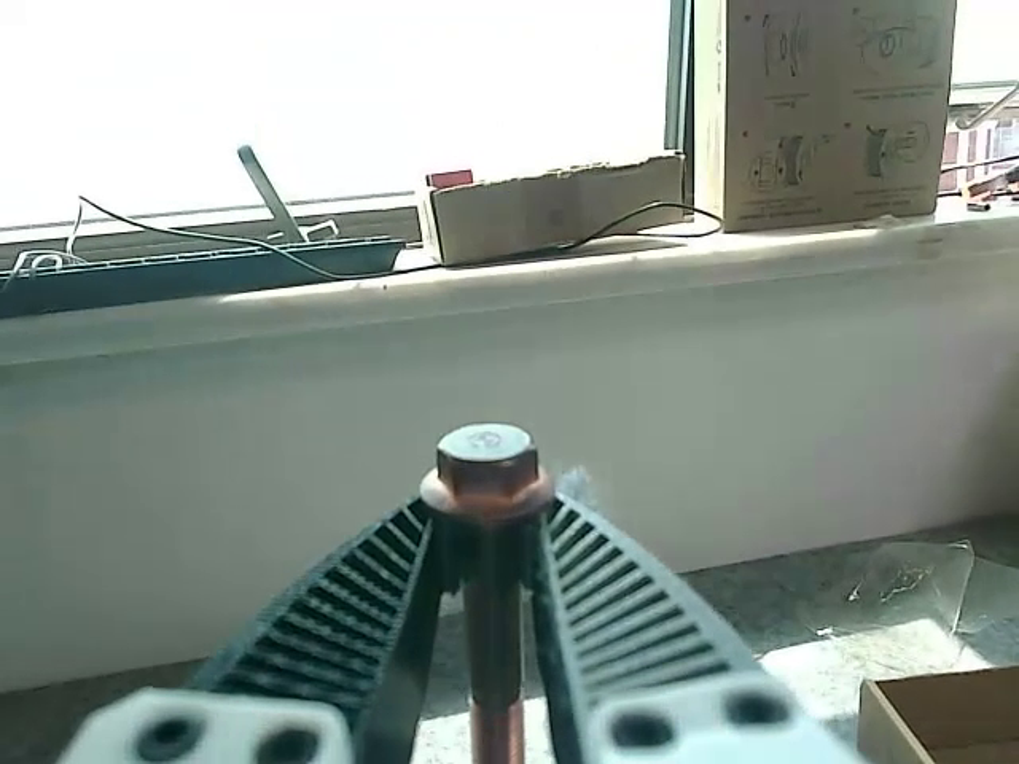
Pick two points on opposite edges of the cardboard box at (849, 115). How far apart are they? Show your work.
Physical span ≈ 19.8 cm
Edges: (696, 115), (946, 115)
Span in the image = 946 - 696 = 250 px
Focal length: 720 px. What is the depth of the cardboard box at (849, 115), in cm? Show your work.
Depth = focal length × physical span / span in the image = 720 × 19.8 / 250 = 57.0 cm
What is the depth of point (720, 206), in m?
0.57
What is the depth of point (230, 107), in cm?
76.9
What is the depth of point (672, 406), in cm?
56.3
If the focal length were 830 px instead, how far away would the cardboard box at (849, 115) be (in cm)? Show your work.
Depth = focal length × physical span / span in the image = 830 × 19.8 / 250 = 65.7 cm
